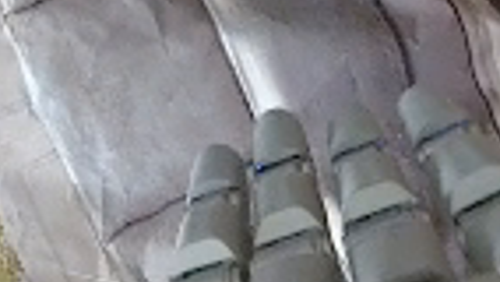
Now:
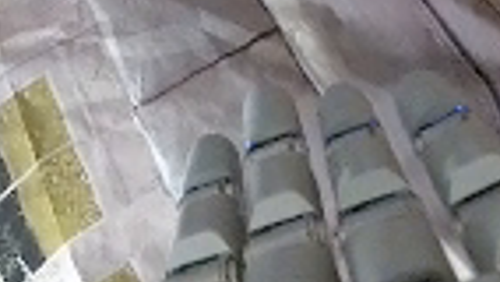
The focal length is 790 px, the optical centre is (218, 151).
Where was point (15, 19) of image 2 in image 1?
out of view
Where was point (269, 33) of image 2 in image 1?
out of view
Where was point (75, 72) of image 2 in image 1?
out of view
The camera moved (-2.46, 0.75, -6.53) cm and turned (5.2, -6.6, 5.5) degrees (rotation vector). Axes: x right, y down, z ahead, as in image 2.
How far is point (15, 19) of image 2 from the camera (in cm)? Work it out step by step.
In image 1: out of view, so can't triangulate
Depth by eye: about 79.6 cm
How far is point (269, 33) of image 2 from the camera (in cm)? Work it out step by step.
In image 1: out of view, so can't triangulate
Depth by eye: about 70.6 cm
